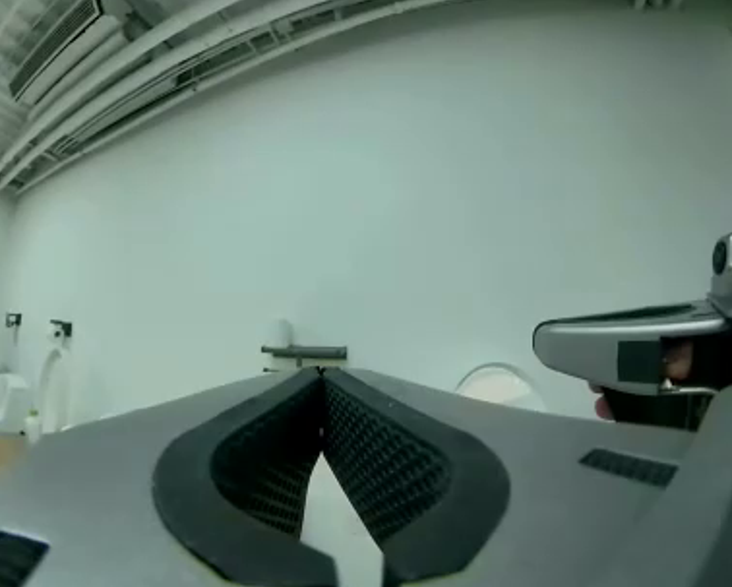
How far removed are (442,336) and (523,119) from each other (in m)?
0.988

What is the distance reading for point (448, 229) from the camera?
1111mm

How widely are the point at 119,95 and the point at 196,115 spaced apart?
60.2 centimetres

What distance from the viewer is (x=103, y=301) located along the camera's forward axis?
145.2 centimetres

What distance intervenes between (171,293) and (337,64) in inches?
61.36

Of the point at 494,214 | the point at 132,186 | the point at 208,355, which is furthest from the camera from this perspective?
the point at 132,186

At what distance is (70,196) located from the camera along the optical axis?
1715 millimetres

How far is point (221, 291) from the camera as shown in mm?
1271

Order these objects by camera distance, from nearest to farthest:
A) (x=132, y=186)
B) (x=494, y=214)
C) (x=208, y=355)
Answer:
(x=494, y=214)
(x=208, y=355)
(x=132, y=186)

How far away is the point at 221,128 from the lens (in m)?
1.395

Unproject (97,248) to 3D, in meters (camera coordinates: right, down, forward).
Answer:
(-1.854, -0.220, 1.523)

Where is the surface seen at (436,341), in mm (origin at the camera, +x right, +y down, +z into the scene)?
(255, 178, 1082)

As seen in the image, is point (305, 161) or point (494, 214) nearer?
point (494, 214)

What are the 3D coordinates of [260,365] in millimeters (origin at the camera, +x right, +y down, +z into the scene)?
(-435, 315, 1199)

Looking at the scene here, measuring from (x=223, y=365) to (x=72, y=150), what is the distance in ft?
8.726

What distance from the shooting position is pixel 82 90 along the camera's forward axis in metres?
1.072

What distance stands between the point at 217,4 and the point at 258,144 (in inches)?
30.63

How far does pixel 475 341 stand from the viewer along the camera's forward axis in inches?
41.59

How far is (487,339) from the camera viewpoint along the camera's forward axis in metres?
1.050

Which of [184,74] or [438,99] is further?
[184,74]

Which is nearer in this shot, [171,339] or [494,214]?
[494,214]

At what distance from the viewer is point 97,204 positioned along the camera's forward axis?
158.8 cm

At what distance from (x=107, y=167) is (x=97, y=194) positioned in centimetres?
24.1
